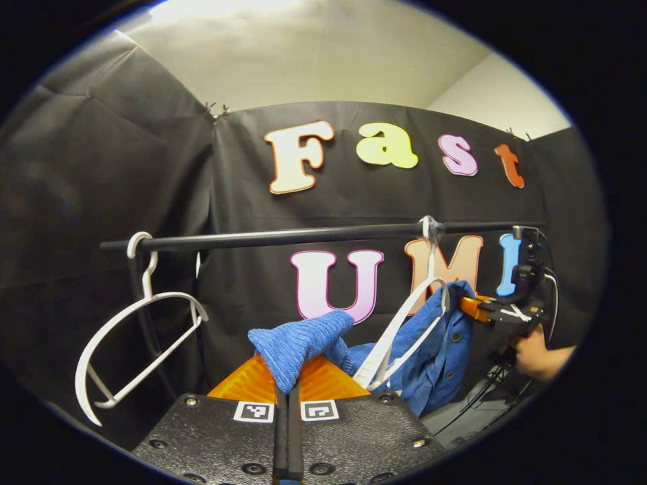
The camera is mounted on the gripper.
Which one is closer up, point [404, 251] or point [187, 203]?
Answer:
point [187, 203]
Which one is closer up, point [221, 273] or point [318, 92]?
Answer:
point [221, 273]
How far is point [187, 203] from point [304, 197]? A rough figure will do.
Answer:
16 inches
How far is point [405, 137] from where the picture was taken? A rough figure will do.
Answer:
29 inches
